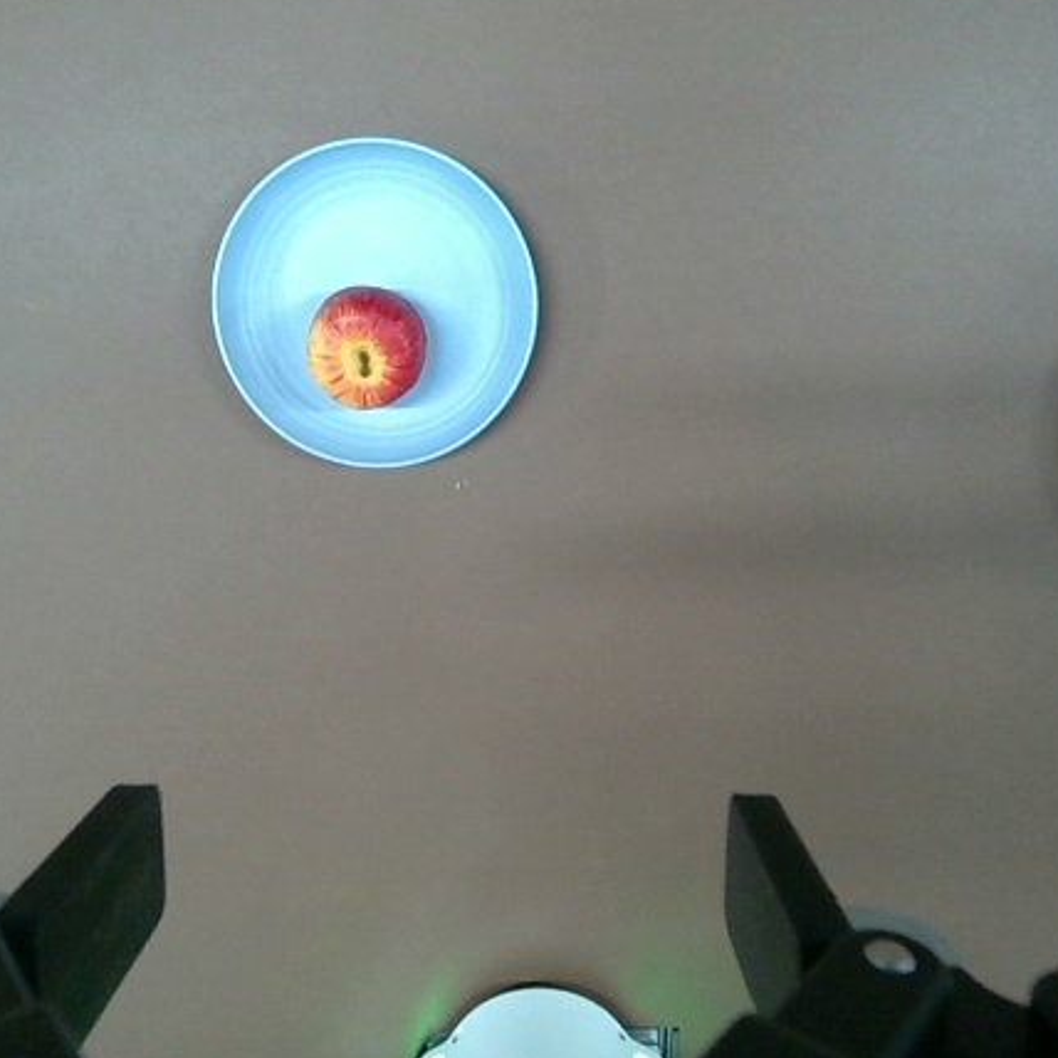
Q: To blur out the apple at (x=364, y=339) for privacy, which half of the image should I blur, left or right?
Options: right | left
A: left
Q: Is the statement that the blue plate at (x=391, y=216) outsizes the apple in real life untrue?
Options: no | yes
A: no
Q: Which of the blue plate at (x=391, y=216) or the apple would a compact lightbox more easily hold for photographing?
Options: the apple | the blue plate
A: the apple
